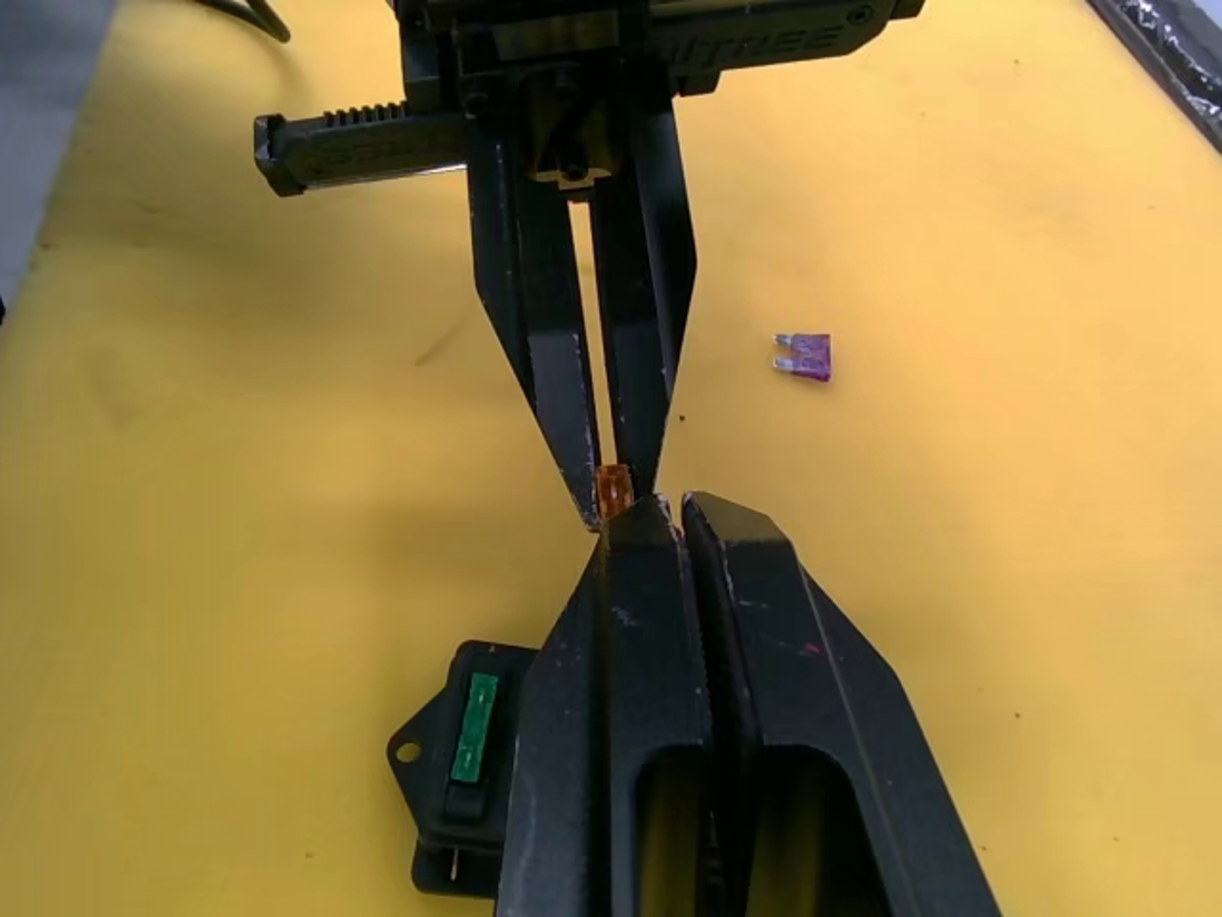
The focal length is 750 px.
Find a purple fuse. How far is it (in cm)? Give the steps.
Position in the image: (806, 354)
Edges: (774, 357), (829, 357)
Size in pixels = 829 - 774 = 55 px
Real size: about 1.9 cm
Distance from the camera = focal length * real size / size in pixels = 750 * 1.9 / 55 = 25.9 cm
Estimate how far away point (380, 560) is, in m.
0.180
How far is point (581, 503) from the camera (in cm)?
11.2
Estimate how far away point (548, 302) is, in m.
0.119
